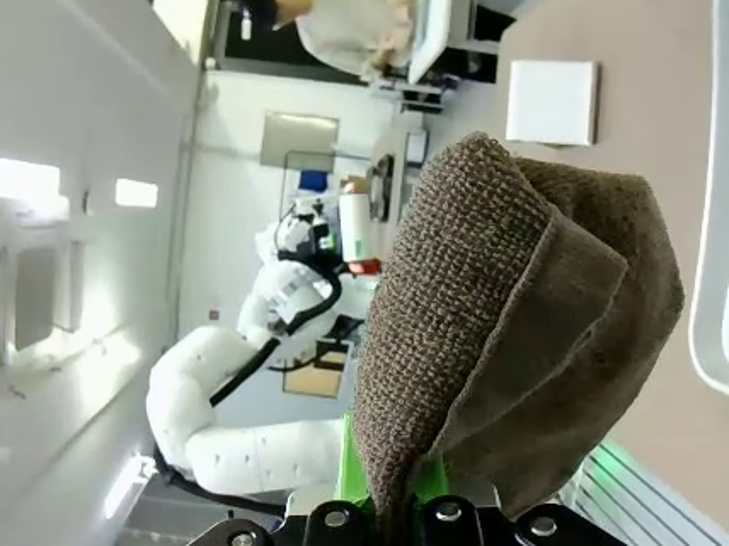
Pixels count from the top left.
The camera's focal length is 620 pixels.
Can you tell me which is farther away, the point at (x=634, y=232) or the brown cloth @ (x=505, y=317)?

The point at (x=634, y=232)

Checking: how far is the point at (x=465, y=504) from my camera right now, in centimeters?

Around 10.2 centimeters

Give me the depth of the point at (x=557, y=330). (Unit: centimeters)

Around 11.5 centimeters

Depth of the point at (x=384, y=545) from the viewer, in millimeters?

Around 112 millimeters

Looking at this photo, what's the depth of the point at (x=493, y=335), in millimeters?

Around 108 millimeters

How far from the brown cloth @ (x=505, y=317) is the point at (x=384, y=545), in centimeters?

Around 5.0 centimeters

